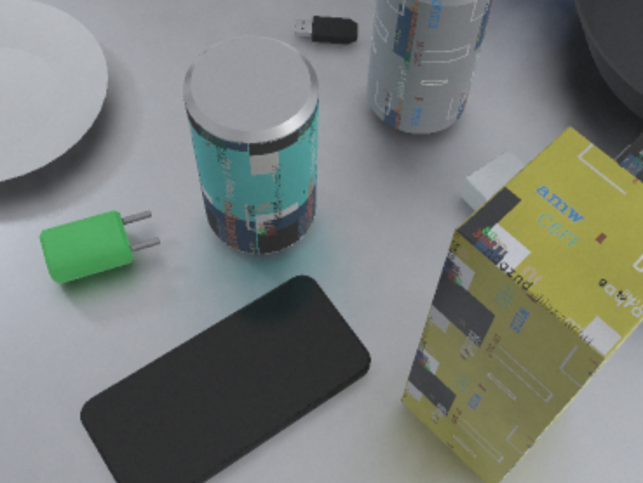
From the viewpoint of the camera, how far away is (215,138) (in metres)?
0.42

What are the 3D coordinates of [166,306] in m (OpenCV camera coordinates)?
(-0.088, 0.037, 0.501)

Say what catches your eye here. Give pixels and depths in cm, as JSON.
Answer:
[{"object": "plug", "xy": [91, 244], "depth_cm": 49.2}, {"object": "phone", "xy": [223, 393], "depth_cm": 46.8}, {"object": "can", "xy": [255, 140], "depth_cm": 41.3}, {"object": "jar", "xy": [431, 11], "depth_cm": 45.7}]

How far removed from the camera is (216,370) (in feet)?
1.56

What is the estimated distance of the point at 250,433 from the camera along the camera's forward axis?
1.504ft

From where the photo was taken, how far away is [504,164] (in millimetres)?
526

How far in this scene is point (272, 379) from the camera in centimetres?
47.2

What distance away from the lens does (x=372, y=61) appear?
0.53 metres

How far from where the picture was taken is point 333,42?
1.951 ft

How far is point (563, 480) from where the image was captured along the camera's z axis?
45.6 centimetres

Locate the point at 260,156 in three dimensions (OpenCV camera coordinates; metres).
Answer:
(-0.029, -0.041, 0.423)
